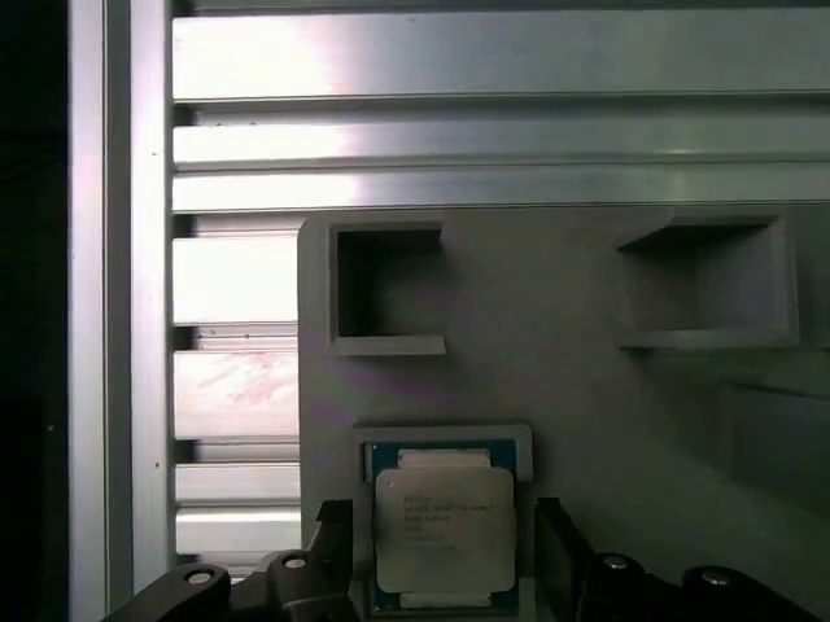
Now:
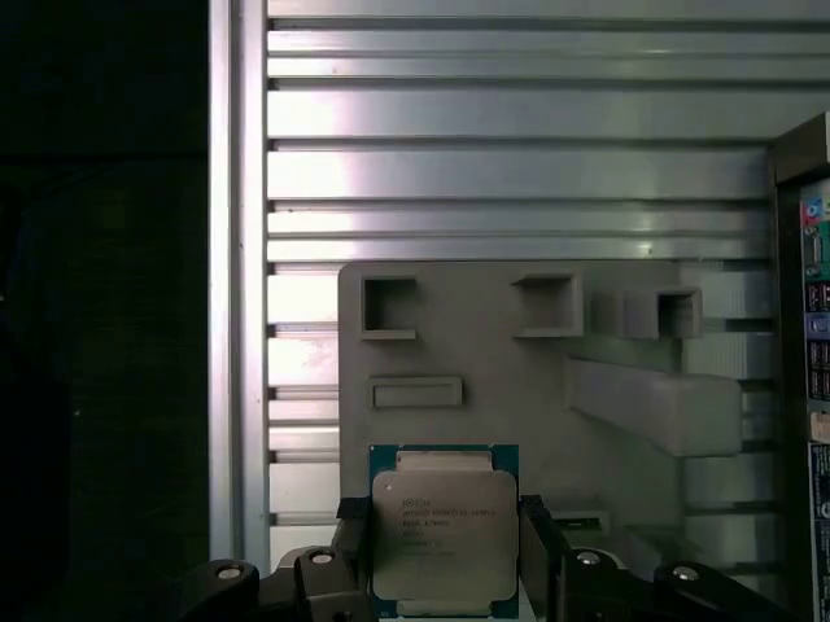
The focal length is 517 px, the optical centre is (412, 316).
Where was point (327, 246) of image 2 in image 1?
[279, 186]
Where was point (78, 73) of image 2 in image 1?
[51, 46]
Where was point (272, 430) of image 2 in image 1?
[183, 517]
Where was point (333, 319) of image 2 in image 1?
[291, 316]
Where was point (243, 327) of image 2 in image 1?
[131, 328]
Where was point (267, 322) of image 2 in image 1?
[173, 321]
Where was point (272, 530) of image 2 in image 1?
out of view
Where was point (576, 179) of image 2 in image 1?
[728, 59]
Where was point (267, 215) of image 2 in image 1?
[173, 132]
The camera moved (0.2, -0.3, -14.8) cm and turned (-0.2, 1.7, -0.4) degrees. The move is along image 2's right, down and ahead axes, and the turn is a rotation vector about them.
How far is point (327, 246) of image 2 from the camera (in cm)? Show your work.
Same point in image 1: (279, 186)
Lens distortion: small
Corrected for the turn = (279, 186) rotated by (0.2, -1.7, 0.4) degrees = (263, 182)
Parallax in x = 263 - 327 = -64 px
Pixels from centre = 263 - 412 = -149 px
Depth = (focal length · move right - pixels from centre · move ahead) / parallax = (517 · 0.2 - (-149) · (-14.8)) / (-64) = (103.4 - 2205.2) / (-64) = -2101.8 / (-64) = 32.8 cm
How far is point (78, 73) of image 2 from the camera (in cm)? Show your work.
Same point in image 1: (51, 46)
Lens distortion: small
Corrected for the turn = (51, 46) rotated by (0.2, -1.7, 0.4) degrees = (29, 35)
Parallax in x = 29 - 78 = -49 px
Pixels from centre = 29 - 412 = -383 px
Depth = (focal length · move right - pixels from centre · move ahead) / parallax = (517 · 0.2 - (-383) · (-14.8)) / (-49) = (103.4 - 5668.4) / (-49) = -5565 / (-49) = 113.6 cm
